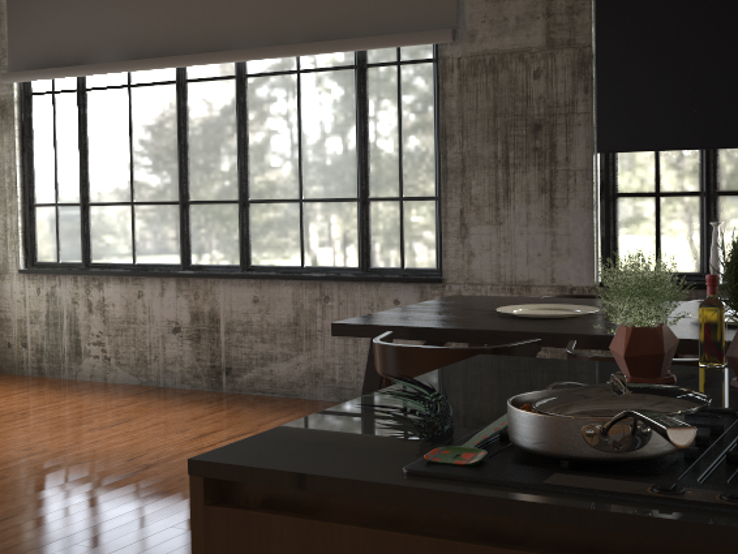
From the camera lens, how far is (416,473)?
5.57 feet

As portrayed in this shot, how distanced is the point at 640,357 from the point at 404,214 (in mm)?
6486

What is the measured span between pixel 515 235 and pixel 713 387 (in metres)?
6.03

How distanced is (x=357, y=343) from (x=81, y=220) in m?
3.00

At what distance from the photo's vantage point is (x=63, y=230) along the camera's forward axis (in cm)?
1047

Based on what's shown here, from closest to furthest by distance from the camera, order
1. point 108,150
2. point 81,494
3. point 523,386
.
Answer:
1. point 523,386
2. point 81,494
3. point 108,150

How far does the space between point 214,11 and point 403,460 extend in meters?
8.09

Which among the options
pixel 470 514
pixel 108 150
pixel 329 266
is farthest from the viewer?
pixel 108 150

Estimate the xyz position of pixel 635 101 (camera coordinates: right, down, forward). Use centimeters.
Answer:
(180, -120, 797)

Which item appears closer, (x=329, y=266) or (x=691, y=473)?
(x=691, y=473)

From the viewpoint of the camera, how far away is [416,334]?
570cm

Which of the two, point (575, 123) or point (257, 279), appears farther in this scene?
point (257, 279)

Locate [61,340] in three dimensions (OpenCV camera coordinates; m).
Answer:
(-2.81, 0.59, 10.44)

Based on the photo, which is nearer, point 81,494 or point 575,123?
point 81,494

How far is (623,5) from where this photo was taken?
26.1 ft

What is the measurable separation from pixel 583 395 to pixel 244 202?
25.9 feet

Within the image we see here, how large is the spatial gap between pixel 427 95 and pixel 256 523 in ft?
23.7

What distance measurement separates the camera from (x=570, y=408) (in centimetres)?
174

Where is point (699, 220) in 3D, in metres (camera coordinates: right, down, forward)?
(2.20, -0.38, 7.93)

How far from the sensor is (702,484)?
1.62 m

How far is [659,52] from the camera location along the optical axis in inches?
310

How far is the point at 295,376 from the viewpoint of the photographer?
9338 millimetres

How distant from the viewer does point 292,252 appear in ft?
30.8
